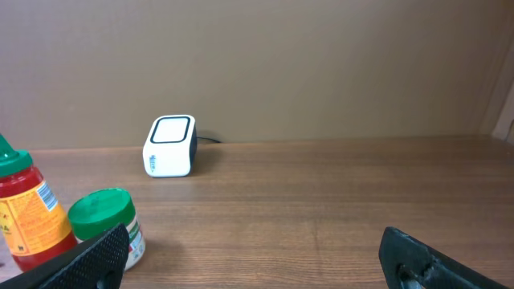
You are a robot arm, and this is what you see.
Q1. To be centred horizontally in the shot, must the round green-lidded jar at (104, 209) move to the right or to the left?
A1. right

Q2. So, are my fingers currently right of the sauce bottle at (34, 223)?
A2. yes

